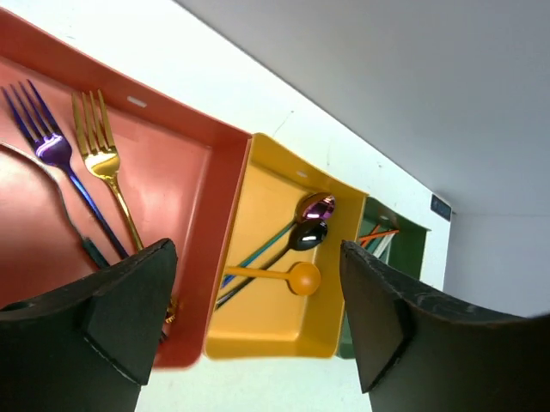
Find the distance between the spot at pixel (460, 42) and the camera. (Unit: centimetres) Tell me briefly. The spot at pixel (460, 42) sits about 28.5 centimetres away.
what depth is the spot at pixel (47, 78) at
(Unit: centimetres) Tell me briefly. I'd estimate 24.4 centimetres.
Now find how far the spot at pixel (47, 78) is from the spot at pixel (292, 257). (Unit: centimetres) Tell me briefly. Best guess: 30.1 centimetres.
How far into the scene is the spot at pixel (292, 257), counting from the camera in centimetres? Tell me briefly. Approximately 41.7 centimetres.
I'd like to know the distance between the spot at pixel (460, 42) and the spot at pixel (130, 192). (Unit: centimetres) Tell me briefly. It's about 31.0 centimetres.
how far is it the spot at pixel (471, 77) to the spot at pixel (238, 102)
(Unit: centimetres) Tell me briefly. I get 23.3 centimetres.
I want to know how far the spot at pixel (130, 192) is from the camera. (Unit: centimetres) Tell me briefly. About 28.7 centimetres.
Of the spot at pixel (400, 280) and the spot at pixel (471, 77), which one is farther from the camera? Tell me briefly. Farther: the spot at pixel (471, 77)
